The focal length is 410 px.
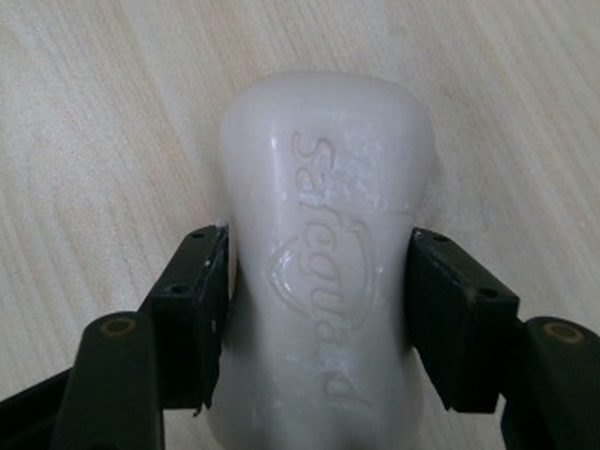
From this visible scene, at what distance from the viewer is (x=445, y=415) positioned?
11.0 cm

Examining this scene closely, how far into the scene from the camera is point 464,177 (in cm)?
12.1

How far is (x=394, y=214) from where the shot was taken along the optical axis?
75mm

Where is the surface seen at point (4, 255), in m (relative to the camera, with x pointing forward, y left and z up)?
(0.108, 0.083, -0.009)

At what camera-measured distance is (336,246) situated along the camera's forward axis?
0.07 metres

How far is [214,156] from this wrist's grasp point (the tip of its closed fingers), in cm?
3.7

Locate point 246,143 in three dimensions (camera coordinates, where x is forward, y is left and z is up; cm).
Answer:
(7.5, 1.0, 1.5)

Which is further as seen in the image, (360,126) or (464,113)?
(464,113)

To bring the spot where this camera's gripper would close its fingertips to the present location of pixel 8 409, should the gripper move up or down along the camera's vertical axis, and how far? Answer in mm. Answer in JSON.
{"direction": "down", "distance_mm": 20}

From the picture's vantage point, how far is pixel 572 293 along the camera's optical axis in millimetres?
124

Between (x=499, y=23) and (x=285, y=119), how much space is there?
0.293 feet

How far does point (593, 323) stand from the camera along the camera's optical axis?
0.12 m

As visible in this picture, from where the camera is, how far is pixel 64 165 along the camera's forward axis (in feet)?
0.36

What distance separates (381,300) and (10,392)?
106 millimetres

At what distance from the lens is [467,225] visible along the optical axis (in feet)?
0.40

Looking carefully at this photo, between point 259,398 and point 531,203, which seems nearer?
point 259,398

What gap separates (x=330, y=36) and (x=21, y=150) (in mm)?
94

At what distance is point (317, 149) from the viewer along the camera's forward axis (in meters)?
0.07

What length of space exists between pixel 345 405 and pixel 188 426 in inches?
2.05

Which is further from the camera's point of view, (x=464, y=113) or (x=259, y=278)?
(x=464, y=113)

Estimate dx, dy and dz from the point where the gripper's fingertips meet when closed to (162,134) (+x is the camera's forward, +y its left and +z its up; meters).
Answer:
(0.001, 0.040, 0.032)

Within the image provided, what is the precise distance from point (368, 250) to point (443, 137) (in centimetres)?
6.4

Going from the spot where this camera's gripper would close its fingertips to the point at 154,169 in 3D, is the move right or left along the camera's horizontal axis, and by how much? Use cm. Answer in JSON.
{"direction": "left", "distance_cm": 4.2}

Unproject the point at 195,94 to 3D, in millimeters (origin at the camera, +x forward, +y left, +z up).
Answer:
(115, 30, 37)

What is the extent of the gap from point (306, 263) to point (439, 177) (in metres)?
0.07
